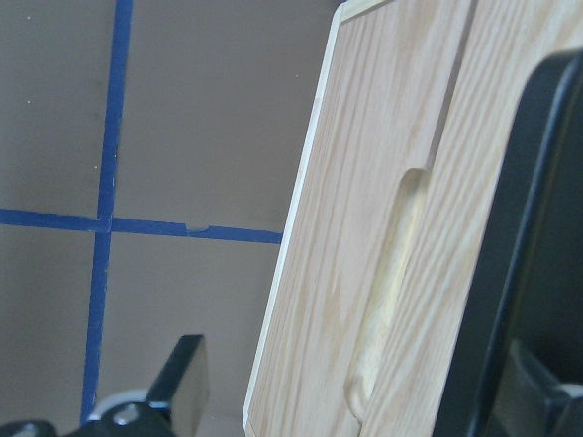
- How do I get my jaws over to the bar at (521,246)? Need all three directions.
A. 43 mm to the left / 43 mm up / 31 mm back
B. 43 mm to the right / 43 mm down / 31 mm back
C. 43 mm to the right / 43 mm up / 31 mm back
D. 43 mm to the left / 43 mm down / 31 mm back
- C. 43 mm to the right / 43 mm up / 31 mm back
